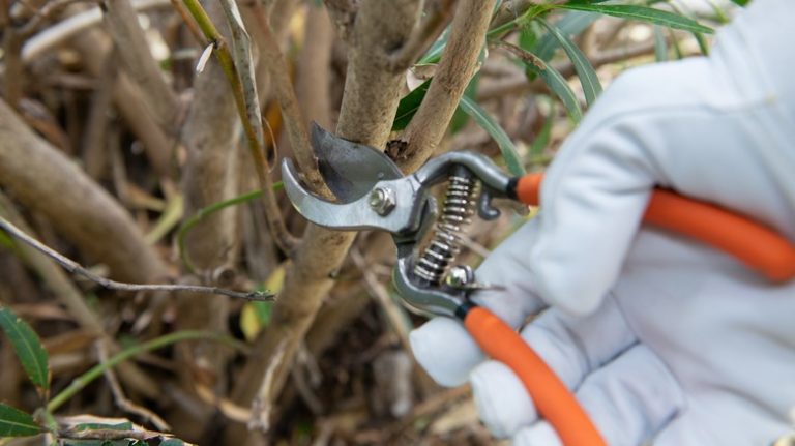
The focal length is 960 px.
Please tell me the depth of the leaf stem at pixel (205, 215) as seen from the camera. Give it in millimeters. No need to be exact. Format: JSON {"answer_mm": 471}
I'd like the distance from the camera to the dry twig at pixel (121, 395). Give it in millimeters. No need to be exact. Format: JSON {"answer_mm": 483}
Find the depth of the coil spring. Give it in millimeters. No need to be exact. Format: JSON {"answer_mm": 326}
